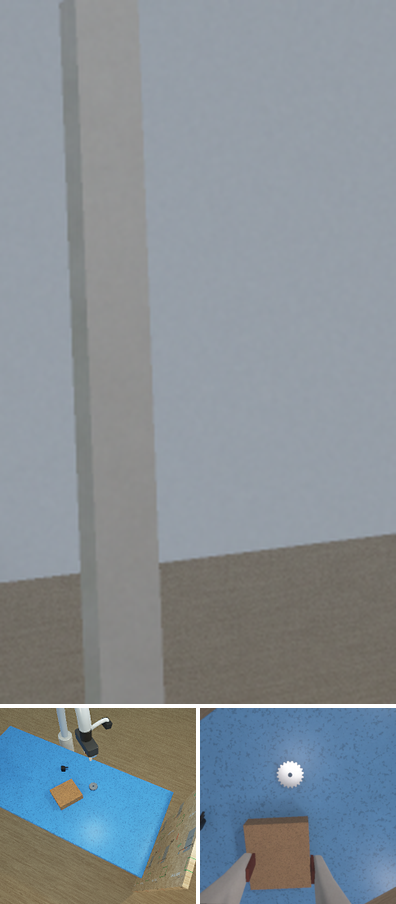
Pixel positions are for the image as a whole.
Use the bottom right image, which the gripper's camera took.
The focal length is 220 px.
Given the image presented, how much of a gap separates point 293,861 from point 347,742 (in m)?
0.252

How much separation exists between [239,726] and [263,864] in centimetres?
26.8

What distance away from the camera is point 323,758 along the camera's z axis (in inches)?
16.65

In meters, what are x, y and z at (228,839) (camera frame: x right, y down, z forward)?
(-0.148, 0.071, 0.467)

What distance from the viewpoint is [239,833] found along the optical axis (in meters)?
0.463

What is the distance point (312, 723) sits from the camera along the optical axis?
16.06 inches

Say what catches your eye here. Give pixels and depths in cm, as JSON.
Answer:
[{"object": "box", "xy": [278, 852], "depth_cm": 42.6}, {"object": "gear", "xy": [288, 769], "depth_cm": 41.9}]

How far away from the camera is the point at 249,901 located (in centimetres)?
50.3

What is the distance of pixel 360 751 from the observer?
0.419 meters

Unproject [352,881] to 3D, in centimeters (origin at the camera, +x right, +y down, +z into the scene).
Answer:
(12.2, 16.7, 48.7)

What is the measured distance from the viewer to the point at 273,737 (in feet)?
1.362

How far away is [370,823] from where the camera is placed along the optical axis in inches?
17.85

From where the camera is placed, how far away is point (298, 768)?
41.8cm
